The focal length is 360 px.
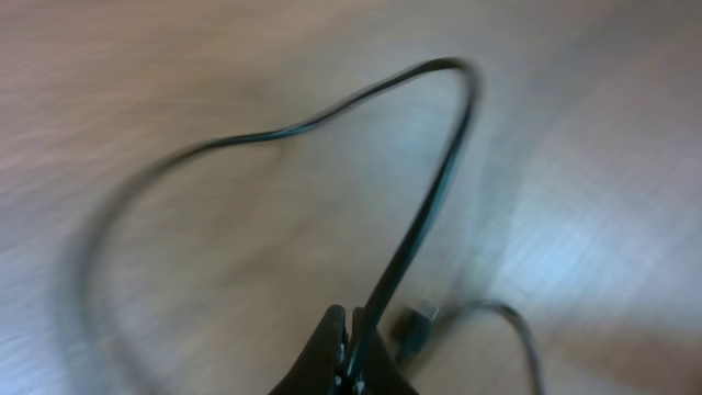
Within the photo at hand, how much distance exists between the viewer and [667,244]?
0.850 ft

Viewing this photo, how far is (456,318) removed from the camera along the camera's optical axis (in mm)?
186

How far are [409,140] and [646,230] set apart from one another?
19.9cm

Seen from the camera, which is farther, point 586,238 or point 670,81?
point 670,81

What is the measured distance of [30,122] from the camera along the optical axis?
132 millimetres

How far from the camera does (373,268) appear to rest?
0.173 metres

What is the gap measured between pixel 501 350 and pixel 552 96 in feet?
0.546

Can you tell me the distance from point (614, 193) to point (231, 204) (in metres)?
0.253

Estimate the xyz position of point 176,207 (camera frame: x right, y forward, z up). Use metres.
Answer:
(-0.072, 0.145, -0.004)

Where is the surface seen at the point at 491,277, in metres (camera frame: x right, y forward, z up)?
(0.078, 0.197, -0.044)

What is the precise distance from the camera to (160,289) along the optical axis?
13.9cm

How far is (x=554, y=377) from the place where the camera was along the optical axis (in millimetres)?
203

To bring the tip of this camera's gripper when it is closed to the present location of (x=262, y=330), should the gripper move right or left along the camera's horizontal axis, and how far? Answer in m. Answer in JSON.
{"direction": "left", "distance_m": 0.037}

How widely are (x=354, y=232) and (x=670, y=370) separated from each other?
0.816 ft

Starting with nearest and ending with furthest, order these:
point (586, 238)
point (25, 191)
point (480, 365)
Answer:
1. point (25, 191)
2. point (480, 365)
3. point (586, 238)

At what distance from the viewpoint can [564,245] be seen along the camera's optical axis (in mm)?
221

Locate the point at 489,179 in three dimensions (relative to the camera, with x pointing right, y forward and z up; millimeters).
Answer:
(80, 206, 11)

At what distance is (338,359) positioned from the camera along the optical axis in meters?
0.070

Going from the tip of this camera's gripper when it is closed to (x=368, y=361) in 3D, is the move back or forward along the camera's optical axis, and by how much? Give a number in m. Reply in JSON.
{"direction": "back", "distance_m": 0.031}

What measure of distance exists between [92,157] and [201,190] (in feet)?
0.136

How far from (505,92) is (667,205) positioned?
16.6 cm

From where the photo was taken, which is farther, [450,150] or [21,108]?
[450,150]

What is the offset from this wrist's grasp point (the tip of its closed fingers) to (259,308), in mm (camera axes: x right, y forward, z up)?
(-38, 56, -13)

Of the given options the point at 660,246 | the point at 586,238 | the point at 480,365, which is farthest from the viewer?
the point at 660,246

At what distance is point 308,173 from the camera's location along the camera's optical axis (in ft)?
0.551

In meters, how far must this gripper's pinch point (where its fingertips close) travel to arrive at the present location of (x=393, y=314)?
0.084

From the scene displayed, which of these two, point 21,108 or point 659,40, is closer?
point 21,108
